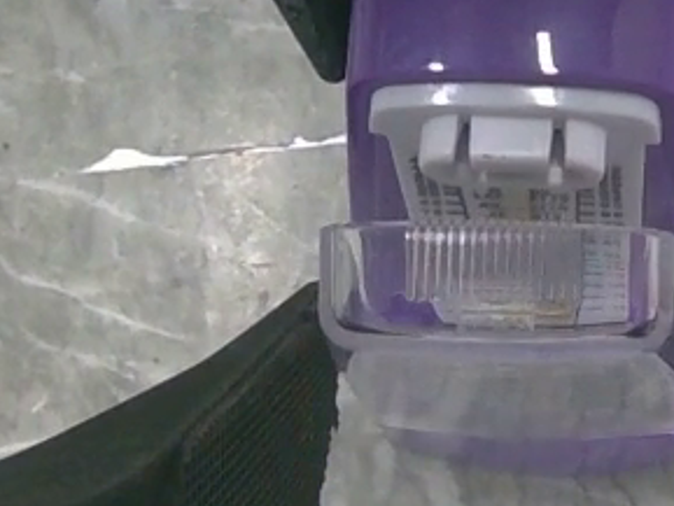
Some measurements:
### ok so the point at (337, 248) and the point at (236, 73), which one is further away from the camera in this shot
The point at (236, 73).

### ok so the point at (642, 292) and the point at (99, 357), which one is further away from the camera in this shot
The point at (99, 357).

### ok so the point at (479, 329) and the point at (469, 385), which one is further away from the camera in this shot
The point at (469, 385).

